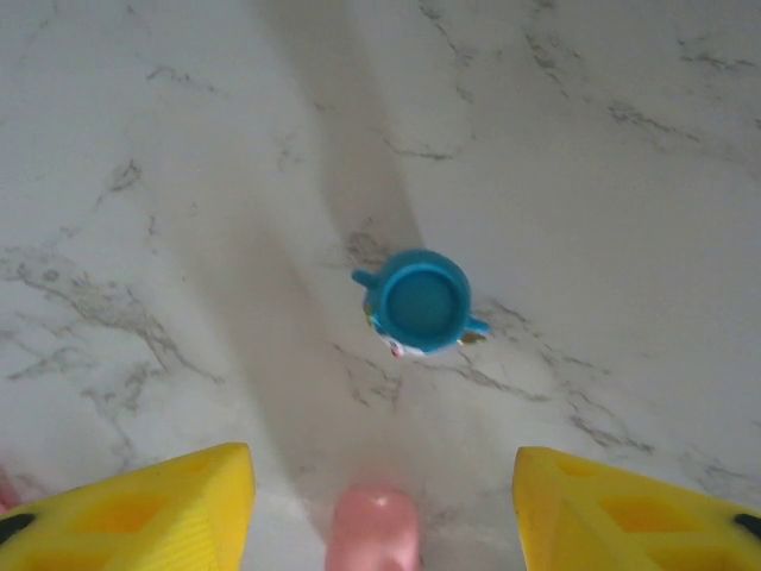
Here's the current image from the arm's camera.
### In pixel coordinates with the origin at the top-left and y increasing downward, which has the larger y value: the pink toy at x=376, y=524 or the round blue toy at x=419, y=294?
the pink toy

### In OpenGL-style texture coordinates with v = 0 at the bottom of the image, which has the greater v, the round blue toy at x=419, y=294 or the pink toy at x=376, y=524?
the round blue toy

